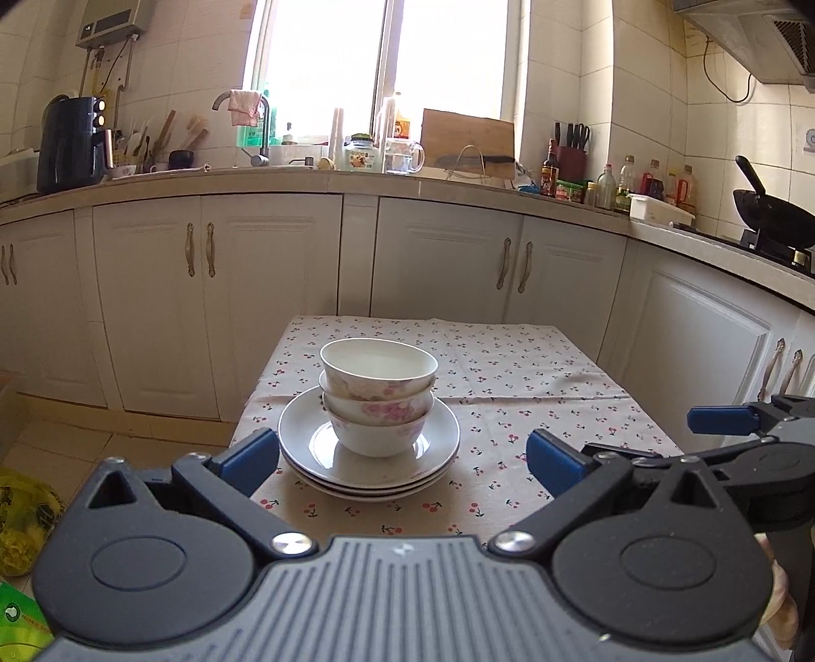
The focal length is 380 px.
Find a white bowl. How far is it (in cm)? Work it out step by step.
Position in the image: (366, 440)
Endpoints: (335, 433), (420, 434)
Apparent size = √((420 - 335)² + (434 - 433)²) = 85 px
Real size ≈ 7.8 cm
Depth = focal length × real size / apparent size = 380 × 7.8 / 85 = 34.9 cm
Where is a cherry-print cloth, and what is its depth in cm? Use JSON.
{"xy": [513, 380], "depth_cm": 56.9}
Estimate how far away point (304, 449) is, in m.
0.358
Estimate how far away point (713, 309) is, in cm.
67.3
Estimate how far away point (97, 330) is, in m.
0.893
